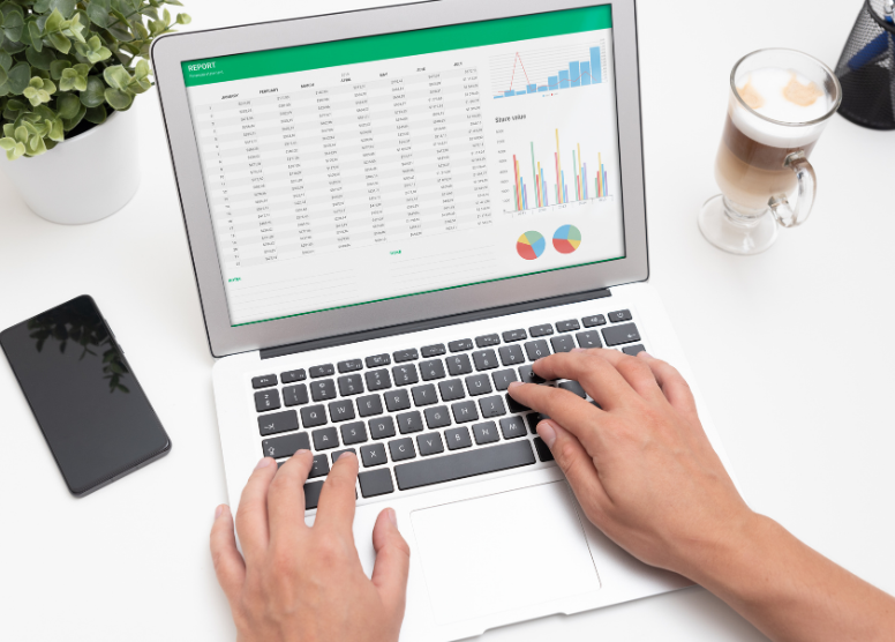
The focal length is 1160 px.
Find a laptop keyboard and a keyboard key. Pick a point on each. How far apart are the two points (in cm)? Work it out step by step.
Laptop keyboard: at (425, 407), depth ≈ 77.1 cm
Keyboard key: at (464, 464), depth ≈ 75.1 cm
Offset across the image ≈ 4.4 cm
Depth offset = 77.1 − 75.1 = 2.0 cm
Distance = √(offset across the image² + depth offset²) = √(4.4² + 2.0²) = 4.8 cm
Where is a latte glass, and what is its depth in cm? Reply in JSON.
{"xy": [768, 148], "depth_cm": 81.1}
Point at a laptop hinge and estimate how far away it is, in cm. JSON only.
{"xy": [430, 323], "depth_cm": 82.0}
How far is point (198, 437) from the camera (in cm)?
79.2
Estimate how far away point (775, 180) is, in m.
0.83
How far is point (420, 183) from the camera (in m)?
0.79
